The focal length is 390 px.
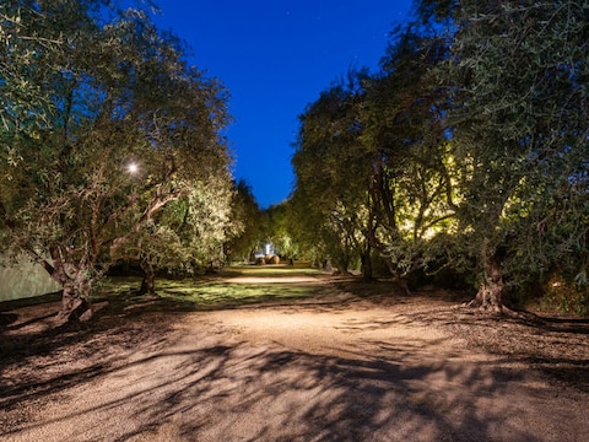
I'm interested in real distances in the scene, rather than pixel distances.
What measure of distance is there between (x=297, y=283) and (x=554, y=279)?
53.4 feet

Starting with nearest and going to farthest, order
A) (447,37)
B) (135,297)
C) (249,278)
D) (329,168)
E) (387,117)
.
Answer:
1. (447,37)
2. (387,117)
3. (329,168)
4. (135,297)
5. (249,278)

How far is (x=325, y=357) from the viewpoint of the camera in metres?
7.54

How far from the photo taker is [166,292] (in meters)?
20.0

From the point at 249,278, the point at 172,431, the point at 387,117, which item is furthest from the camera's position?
the point at 249,278

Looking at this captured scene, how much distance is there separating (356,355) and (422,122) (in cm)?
797

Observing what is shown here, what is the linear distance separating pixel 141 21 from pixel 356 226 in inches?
608

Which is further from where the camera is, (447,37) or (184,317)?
(184,317)

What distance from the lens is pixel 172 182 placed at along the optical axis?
12.8 meters

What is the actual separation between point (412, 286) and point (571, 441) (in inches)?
634

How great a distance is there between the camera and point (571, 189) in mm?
4975

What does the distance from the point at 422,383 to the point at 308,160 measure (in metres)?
11.6

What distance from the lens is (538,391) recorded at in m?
5.84

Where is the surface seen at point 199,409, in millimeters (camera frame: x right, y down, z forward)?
(-1312, 2587, 5280)

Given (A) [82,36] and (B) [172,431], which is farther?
(A) [82,36]

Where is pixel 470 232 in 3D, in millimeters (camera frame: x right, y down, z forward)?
(3871, 257, 8820)

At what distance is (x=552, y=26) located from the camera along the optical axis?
5.15 metres

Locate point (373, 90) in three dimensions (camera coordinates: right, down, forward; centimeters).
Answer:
(238, -397, 1196)

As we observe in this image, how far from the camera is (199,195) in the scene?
1829 cm

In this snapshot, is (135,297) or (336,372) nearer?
(336,372)

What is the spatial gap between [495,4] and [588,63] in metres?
2.29

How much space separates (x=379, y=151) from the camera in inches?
606

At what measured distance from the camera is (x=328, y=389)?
5794 mm
